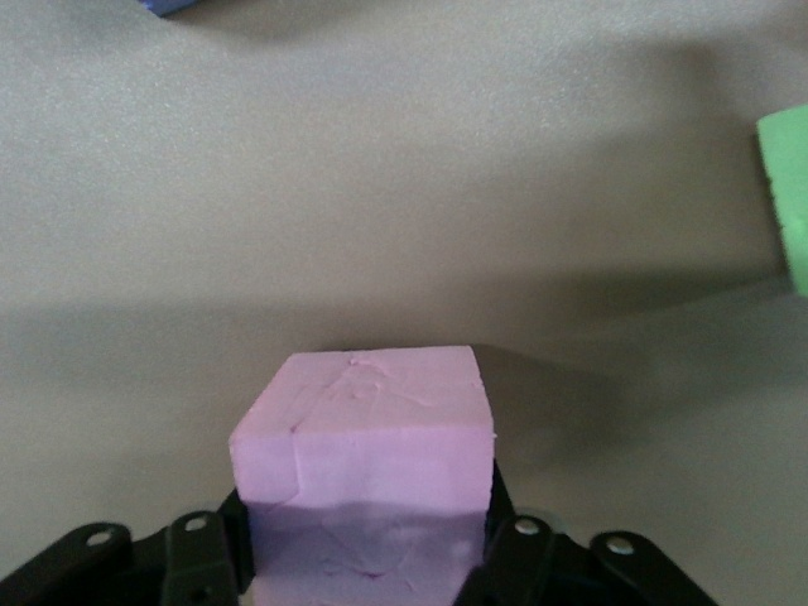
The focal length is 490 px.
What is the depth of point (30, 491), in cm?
18.3
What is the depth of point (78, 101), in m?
0.156
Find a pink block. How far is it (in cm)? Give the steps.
Pixel: (362, 451)
Endpoints: (236, 485), (491, 474)
Size in pixels = √((491 − 236)² + (485 − 474)²) = 255 px
Real size ≈ 6.0 cm
Depth = focal length × real size / size in pixels = 490 × 6.0 / 255 = 11.5 cm
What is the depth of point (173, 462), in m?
0.182
